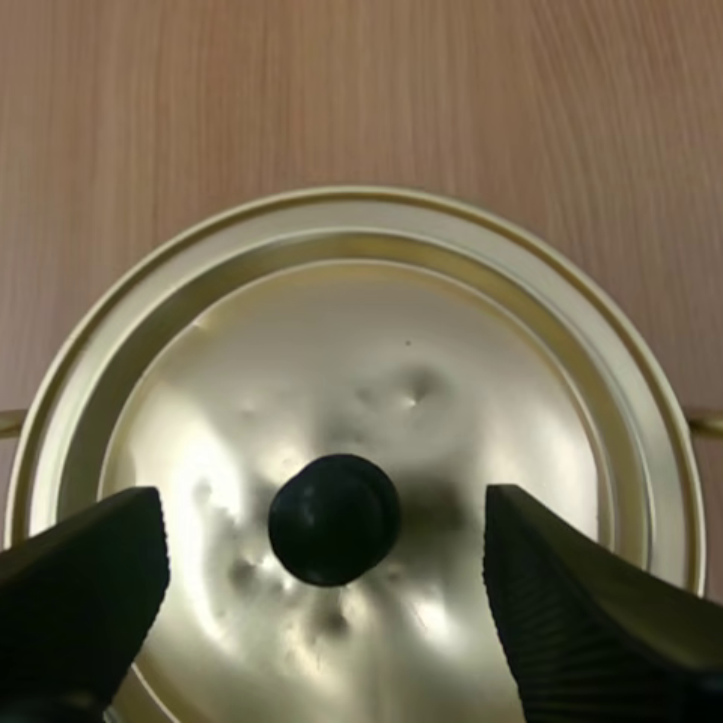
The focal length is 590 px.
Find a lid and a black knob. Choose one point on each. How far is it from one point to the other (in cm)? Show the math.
Lid: at (398, 330), depth ≈ 15.7 cm
Black knob: at (335, 515), depth ≈ 12.7 cm
Gap in the image plane ≈ 4.4 cm
Depth gap = 15.7 - 12.7 = 3.0 cm
Distance = √(gap in the image plane² + depth gap²) = √(4.4² + 3.0²) = 5.3 cm
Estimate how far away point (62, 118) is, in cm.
25.5
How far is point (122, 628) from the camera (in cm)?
10.2
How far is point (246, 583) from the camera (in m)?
0.147
